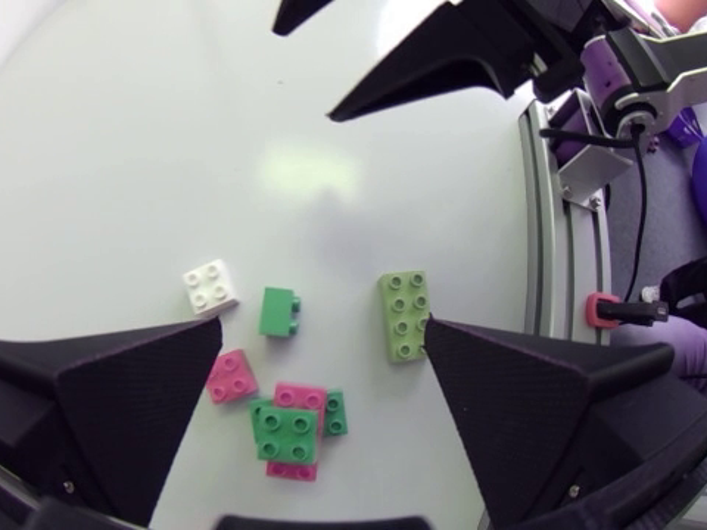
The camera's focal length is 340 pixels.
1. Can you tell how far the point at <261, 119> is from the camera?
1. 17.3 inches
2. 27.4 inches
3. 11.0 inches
3. 11.0 inches
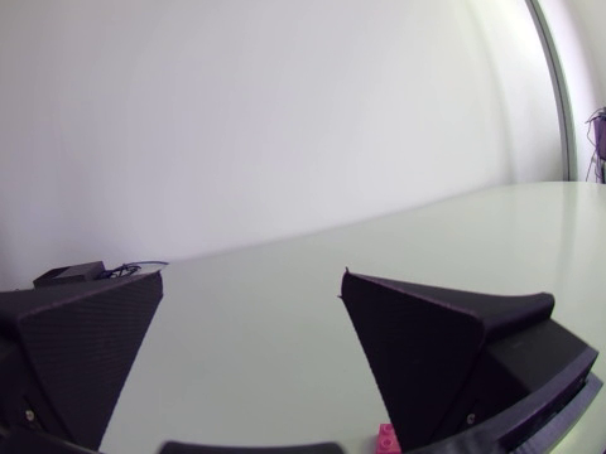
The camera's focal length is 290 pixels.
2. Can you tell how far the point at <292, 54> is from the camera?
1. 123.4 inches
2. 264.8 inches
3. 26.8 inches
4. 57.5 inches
3. 26.8 inches
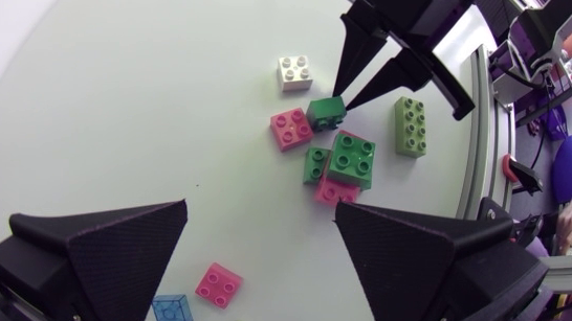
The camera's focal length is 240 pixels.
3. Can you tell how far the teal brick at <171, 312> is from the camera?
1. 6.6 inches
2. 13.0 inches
1. 6.6 inches
